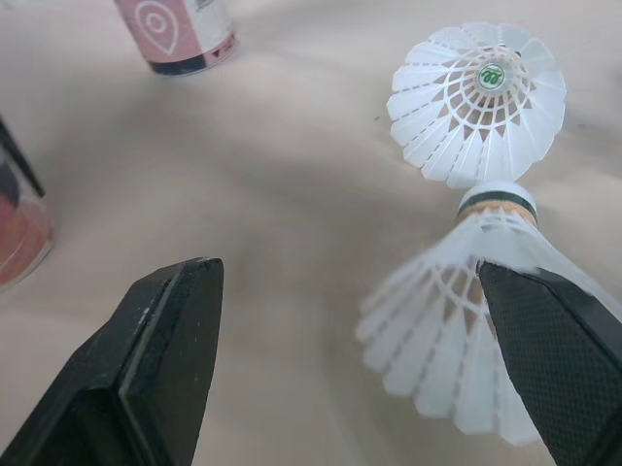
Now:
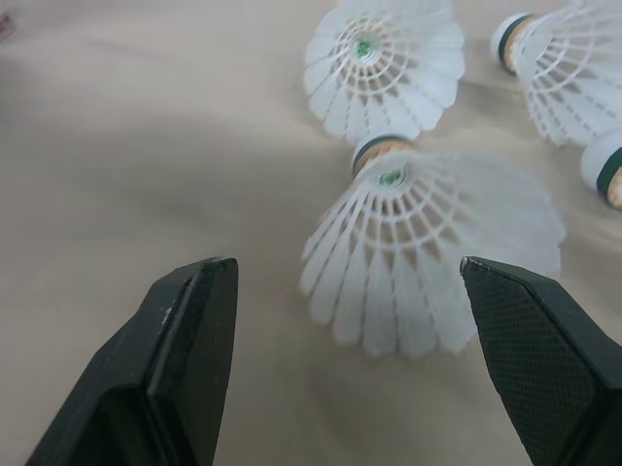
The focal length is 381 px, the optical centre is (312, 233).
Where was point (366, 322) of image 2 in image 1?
moved
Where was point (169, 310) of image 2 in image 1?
on the gripper
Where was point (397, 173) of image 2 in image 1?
moved
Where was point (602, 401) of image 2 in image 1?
on the gripper
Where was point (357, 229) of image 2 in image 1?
moved
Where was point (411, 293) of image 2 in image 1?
moved
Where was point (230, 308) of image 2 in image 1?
on the gripper
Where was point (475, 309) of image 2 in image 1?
on the gripper
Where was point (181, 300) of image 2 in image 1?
on the gripper
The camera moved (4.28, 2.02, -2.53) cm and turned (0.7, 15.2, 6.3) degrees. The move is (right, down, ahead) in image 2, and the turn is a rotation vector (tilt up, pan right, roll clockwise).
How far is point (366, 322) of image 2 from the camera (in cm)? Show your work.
In image 1: it moved, so can't triangulate
Depth: about 12.1 cm
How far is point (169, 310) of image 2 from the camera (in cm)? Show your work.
In image 1: it moves with the camera, so can't triangulate
Depth: about 6.6 cm
